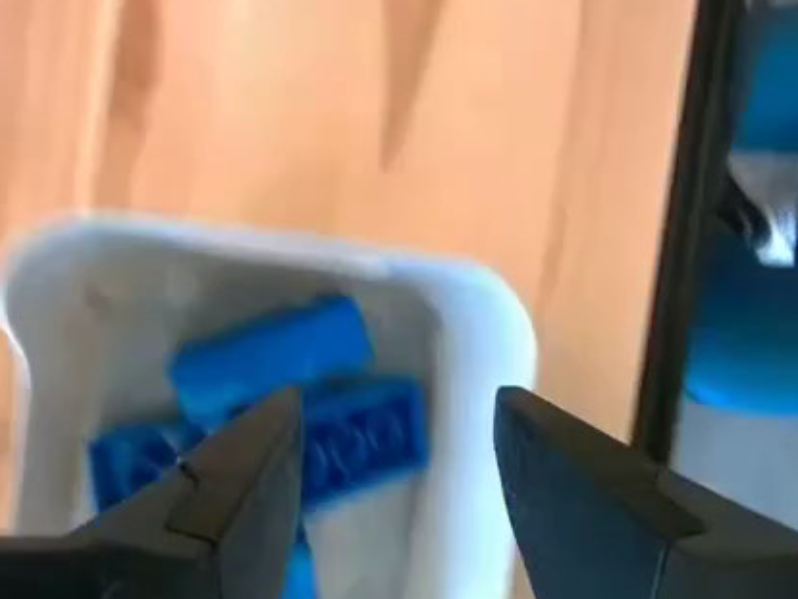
> Find the distance between the blue block at (297,345) and the camera. Give it in metres. Round it.
0.20 m
> how far left-right is the blue block at (297,345) relative to the hand
Give it in metres. Round it.
Left by 0.03 m
